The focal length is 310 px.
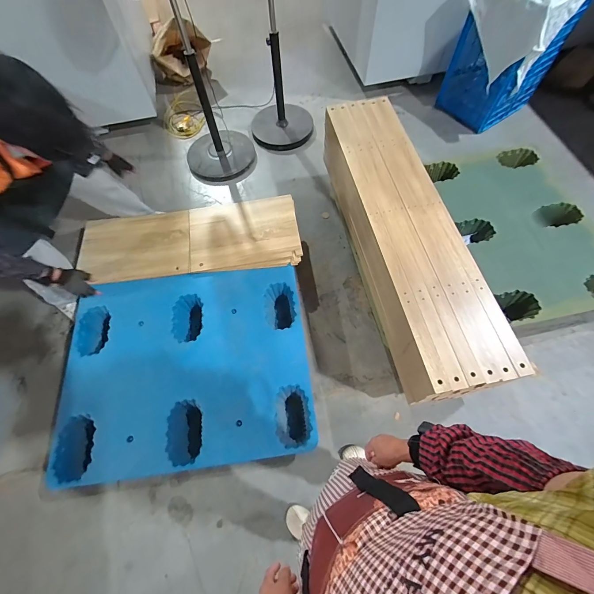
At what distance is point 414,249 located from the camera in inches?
42.25

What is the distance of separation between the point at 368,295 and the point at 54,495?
1460 mm

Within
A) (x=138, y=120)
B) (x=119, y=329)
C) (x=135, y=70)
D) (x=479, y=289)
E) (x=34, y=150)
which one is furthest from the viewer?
(x=138, y=120)

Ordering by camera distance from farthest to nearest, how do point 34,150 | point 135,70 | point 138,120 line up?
point 138,120 → point 135,70 → point 34,150

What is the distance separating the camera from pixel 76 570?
42.34 inches

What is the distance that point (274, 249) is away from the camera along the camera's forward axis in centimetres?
141.8

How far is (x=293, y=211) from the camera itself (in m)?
1.496

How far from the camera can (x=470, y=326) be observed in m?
0.969

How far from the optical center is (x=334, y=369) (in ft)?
4.433

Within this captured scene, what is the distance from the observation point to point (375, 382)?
1.320 meters

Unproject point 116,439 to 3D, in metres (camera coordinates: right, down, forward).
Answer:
(-0.675, 0.532, 1.140)

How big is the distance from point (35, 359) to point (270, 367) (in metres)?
1.093

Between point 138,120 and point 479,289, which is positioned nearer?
point 479,289

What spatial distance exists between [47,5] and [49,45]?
158 millimetres

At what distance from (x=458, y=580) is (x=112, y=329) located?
4.745ft

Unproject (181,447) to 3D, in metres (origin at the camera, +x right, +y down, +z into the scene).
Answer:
(-0.442, 0.577, 1.173)

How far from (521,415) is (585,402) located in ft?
0.912

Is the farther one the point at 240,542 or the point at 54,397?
the point at 54,397

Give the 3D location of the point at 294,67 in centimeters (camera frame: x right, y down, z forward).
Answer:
(-1.6, -147.9, 197.2)

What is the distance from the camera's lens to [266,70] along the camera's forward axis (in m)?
2.049

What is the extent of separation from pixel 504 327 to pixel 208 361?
1052mm

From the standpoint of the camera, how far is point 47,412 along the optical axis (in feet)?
4.390
